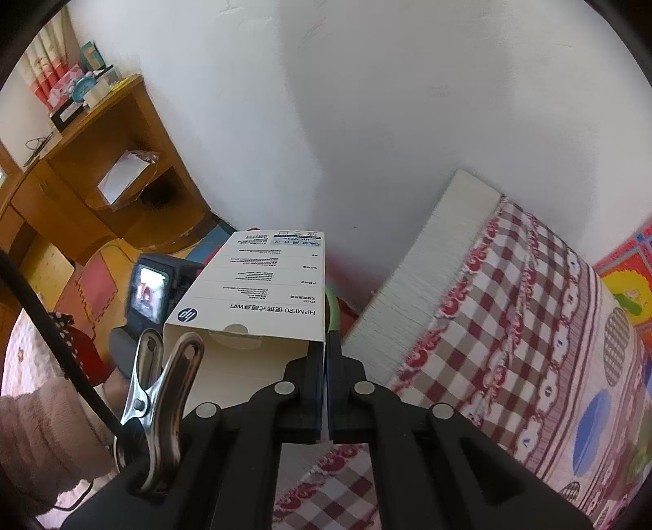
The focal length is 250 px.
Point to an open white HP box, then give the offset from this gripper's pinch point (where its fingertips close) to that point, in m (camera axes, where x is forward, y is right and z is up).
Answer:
(261, 290), offset (-0.001, -0.035, 0.028)

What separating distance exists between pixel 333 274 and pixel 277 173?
0.313m

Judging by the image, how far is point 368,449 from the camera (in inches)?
4.71

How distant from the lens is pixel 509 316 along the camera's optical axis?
0.140m

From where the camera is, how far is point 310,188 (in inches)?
16.67

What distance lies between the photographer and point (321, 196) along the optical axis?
1.375ft

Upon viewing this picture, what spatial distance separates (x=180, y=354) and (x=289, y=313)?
0.059m

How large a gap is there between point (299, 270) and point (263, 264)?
0.075 ft

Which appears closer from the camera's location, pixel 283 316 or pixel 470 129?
pixel 283 316

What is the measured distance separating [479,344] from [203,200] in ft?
3.613

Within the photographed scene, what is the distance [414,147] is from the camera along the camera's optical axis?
0.743 ft

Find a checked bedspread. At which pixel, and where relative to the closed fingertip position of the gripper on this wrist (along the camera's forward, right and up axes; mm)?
[509,326], offset (8, 125, 0)

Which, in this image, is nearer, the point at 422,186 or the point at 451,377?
the point at 451,377

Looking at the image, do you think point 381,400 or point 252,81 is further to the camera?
point 252,81

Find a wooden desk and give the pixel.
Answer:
[102, 171]

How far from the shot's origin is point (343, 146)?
291mm

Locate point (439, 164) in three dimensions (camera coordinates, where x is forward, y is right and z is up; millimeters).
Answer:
(222, 116, 113)

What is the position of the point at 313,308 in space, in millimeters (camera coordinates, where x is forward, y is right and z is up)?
(121, -7, -17)

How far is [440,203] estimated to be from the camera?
7.44 inches

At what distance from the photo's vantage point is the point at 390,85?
0.181 metres
